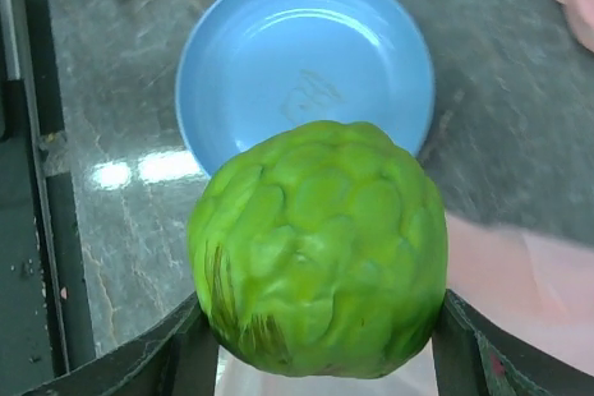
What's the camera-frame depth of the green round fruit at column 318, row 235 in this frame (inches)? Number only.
4.1

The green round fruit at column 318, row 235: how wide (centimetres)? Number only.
6.1

